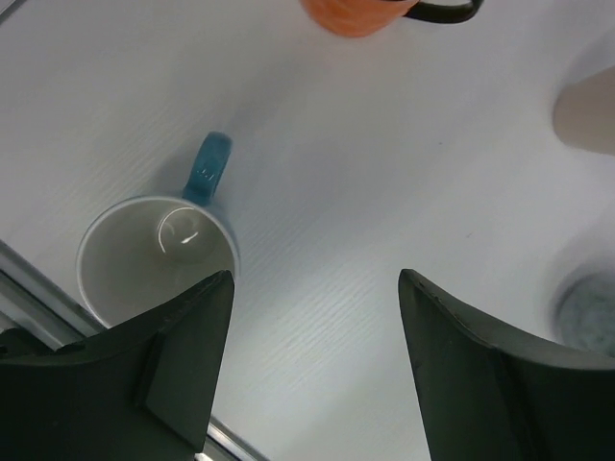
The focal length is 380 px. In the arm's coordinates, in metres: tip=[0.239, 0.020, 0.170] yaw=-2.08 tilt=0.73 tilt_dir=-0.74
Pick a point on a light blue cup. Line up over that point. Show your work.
Light blue cup: at (152, 245)
Going straight down, the gripper lands at: (278, 222)
Gap right in the picture: about -0.096 m
Gap up in the picture: about -0.013 m
Picture right, in the arm's axes = (cos(yaw), sin(yaw)) = (cos(-2.08), sin(-2.08)) = (-0.487, -0.873)
Picture up, in the arm's axes = (-sin(yaw), cos(yaw)) = (0.873, -0.487)
Move = gap right * picture right + gap up * picture up = -0.096 * (-0.487, -0.873) + (-0.013) * (0.873, -0.487) = (0.035, 0.090) m
Target = tip + move = (0.239, 0.020) + (0.035, 0.090) = (0.274, 0.110) m
Length of the move = sqrt(0.035^2 + 0.090^2) = 0.097 m
Lined up already (within 0.02 m)? 0.097 >= 0.02, so no
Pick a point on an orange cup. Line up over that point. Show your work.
Orange cup: at (349, 18)
Going straight down, the gripper lands at: (278, 222)
Gap right in the picture: about 0.045 m
Gap up in the picture: about 0.141 m
Picture right, in the arm's axes = (cos(yaw), sin(yaw)) = (cos(-2.08), sin(-2.08)) = (-0.487, -0.873)
Picture up, in the arm's axes = (-sin(yaw), cos(yaw)) = (0.873, -0.487)
Move = gap right * picture right + gap up * picture up = 0.045 * (-0.487, -0.873) + 0.141 * (0.873, -0.487) = (0.101, -0.108) m
Target = tip + move = (0.239, 0.020) + (0.101, -0.108) = (0.340, -0.088) m
Length of the move = sqrt(0.101^2 + (-0.108)^2) = 0.148 m
Lined up already (within 0.02 m)? 0.148 >= 0.02, so no
